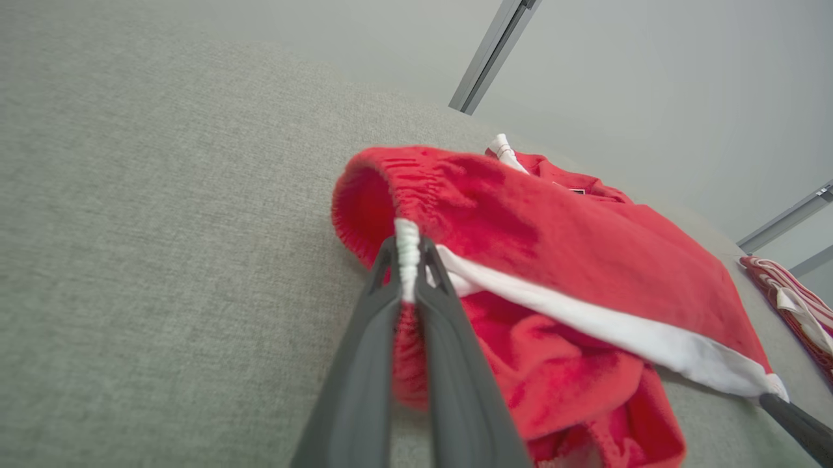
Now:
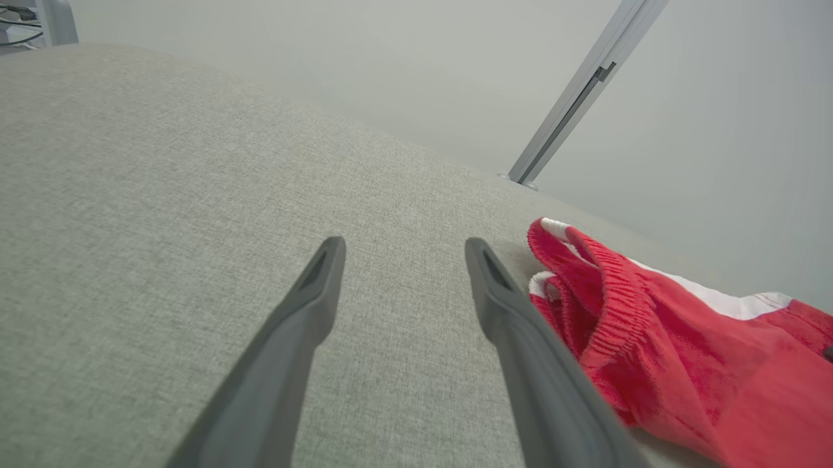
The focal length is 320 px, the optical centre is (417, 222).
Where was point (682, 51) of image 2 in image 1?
out of view
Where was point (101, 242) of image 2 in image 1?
out of view
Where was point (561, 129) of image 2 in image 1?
[495, 61]
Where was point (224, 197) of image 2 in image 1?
[108, 95]
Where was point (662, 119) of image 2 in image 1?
[588, 48]
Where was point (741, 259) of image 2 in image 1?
[658, 184]
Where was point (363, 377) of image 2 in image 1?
[275, 253]
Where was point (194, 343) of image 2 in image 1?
[75, 225]
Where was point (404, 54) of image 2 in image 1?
out of view
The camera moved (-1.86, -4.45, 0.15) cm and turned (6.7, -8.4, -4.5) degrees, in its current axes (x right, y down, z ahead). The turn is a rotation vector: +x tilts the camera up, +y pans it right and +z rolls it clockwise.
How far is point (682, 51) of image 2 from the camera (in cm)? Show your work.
In image 1: out of view, so can't triangulate
Estimated depth ~ 52.1 cm
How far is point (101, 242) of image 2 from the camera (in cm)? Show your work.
In image 1: out of view, so can't triangulate
Estimated depth ~ 14.5 cm
